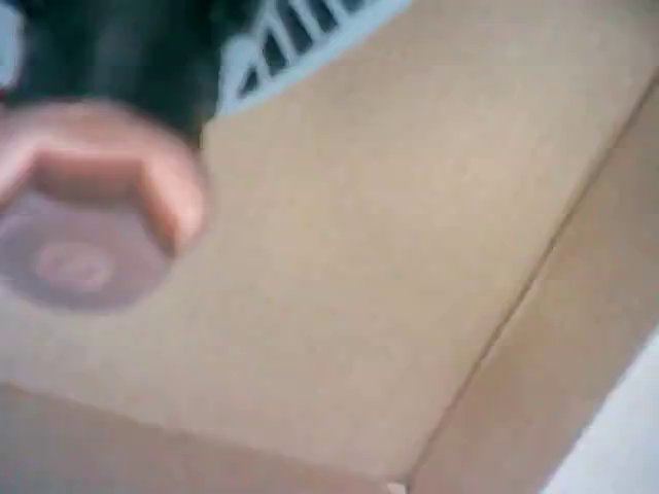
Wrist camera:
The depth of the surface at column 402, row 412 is 24.6 cm.
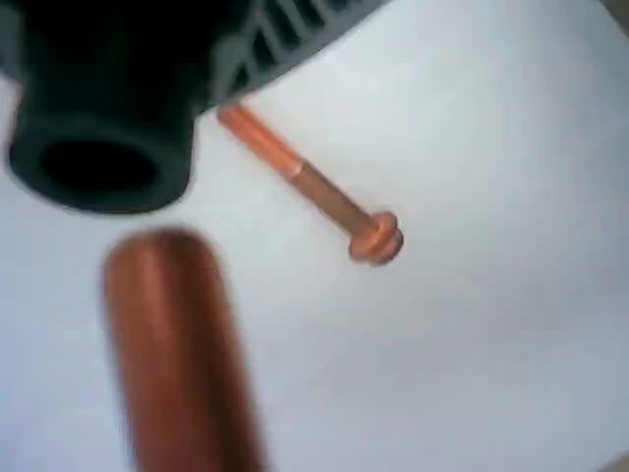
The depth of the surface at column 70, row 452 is 26.6 cm.
